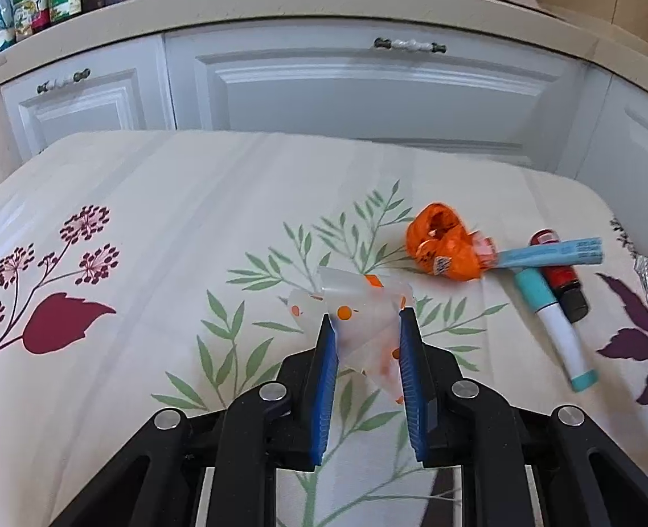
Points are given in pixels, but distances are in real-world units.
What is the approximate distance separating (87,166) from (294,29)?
1.133ft

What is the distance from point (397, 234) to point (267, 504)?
0.217 meters

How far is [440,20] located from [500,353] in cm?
49.8

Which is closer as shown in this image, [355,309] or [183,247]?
[355,309]

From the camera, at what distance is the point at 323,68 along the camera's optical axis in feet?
1.604

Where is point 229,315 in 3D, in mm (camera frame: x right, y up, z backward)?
(-55, -30, -197)

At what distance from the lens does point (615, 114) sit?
1.481 feet

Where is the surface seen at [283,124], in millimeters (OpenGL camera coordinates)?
(-72, 231, -551)

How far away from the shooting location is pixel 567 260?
0.184 metres

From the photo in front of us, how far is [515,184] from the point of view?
30.5cm

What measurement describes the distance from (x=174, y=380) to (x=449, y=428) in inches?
5.76

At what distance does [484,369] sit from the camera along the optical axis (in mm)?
169

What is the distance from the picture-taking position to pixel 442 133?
0.590 meters

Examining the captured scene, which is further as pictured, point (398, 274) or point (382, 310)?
point (398, 274)

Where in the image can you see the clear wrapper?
(357, 317)

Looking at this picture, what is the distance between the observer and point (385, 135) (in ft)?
1.913

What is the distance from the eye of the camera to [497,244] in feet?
0.787

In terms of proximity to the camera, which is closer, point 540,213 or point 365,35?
point 540,213
